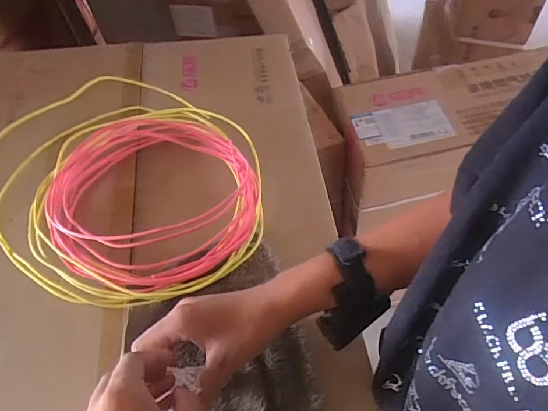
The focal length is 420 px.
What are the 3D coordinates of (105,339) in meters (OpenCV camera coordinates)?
(-0.168, 0.133, 0.424)

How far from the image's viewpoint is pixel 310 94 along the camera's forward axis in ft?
3.042

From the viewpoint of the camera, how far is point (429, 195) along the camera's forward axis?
0.876m

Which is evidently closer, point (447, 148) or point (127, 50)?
point (127, 50)

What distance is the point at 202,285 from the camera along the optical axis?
0.447 m

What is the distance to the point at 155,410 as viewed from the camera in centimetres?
25.6

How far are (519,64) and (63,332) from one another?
37.15 inches

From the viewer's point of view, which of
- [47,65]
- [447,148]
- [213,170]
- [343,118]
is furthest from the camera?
[343,118]

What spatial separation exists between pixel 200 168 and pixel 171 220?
0.249 feet

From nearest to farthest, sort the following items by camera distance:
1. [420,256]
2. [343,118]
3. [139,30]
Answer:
[420,256]
[343,118]
[139,30]

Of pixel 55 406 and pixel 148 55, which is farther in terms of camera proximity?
pixel 148 55

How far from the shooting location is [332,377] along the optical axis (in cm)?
41.0

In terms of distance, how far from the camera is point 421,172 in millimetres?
784

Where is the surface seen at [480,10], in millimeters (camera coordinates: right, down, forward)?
(564, -532, 1130)

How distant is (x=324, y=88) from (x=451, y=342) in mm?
781

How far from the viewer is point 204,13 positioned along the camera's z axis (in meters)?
1.247

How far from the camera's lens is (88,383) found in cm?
40.4

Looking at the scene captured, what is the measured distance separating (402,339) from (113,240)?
276mm

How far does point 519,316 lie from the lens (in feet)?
0.635

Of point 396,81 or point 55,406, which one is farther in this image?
point 396,81

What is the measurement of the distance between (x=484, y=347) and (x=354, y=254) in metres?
0.148

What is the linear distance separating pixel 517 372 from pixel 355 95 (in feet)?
2.334

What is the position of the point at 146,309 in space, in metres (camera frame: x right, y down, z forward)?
(-0.128, 0.105, 0.427)
